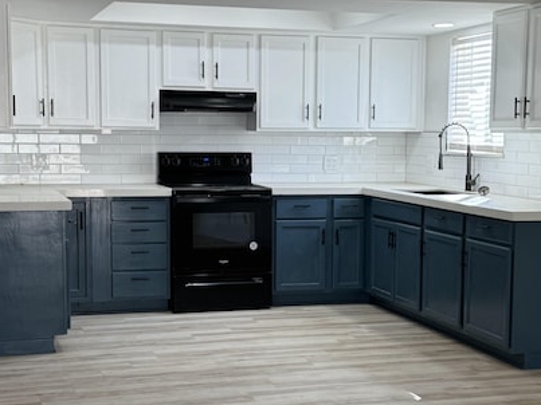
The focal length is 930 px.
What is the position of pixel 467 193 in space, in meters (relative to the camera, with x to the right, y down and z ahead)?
(1.45, -0.06, 6.86)

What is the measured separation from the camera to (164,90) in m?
7.23

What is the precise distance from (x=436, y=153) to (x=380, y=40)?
1.03 metres

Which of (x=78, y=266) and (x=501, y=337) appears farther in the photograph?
(x=78, y=266)

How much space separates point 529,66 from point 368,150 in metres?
2.54

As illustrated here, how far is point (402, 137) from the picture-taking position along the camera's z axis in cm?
820

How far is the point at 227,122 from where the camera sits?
303 inches

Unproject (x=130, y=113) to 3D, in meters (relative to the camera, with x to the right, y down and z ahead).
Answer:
(-1.07, -0.68, 7.19)

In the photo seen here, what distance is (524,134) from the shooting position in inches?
252

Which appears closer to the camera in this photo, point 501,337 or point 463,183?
point 501,337

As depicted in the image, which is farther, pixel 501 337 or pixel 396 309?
pixel 396 309

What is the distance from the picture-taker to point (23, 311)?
5646 millimetres

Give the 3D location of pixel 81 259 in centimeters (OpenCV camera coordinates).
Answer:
(-138, 42, 685)

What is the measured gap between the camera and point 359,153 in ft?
26.6

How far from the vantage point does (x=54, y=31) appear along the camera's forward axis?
696 centimetres

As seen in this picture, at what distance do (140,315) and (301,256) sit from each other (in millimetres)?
1330

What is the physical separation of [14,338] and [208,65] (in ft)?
8.97

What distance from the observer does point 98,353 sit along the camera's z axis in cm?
575

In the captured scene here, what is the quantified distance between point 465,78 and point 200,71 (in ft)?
6.68

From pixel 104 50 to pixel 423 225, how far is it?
272cm

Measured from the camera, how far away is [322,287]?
7.36 m
